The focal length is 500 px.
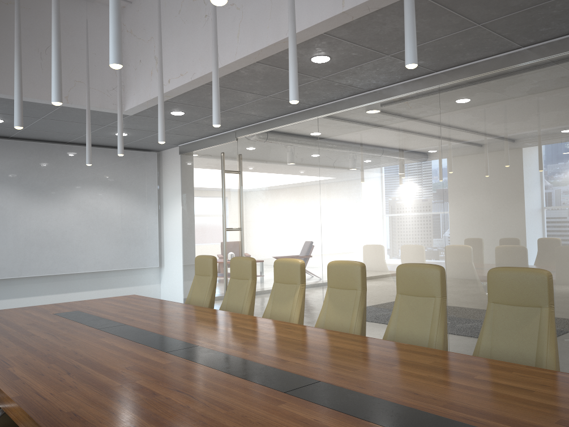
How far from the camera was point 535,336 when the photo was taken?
332 centimetres

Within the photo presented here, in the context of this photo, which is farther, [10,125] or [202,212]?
[202,212]

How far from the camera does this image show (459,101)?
5.70 meters

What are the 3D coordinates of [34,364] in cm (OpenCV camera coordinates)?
(-159, 96, 321)

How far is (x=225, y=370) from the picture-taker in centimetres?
296

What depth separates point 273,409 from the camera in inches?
90.3

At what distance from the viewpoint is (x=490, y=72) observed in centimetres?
542

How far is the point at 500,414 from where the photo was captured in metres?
2.15

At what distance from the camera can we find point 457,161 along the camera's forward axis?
5724mm

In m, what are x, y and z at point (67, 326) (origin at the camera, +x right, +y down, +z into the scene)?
(-1.94, 1.01, 4.51)

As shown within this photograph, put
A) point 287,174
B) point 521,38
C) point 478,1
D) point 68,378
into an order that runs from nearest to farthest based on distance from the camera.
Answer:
point 68,378, point 478,1, point 521,38, point 287,174

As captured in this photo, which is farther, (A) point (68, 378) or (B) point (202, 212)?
(B) point (202, 212)

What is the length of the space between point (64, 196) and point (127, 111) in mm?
3156

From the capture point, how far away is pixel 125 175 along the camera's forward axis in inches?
410

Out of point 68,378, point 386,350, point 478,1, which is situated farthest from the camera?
point 478,1

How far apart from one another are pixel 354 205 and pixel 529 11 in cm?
326

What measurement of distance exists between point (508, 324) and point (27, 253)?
840 centimetres

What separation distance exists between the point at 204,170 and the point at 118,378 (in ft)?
23.3

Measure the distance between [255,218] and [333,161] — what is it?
77.8 inches

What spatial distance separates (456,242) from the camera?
5729 mm

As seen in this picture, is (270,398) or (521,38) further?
(521,38)

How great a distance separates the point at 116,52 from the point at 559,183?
13.9 feet

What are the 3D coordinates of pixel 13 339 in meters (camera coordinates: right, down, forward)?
(-2.15, 1.00, 4.00)
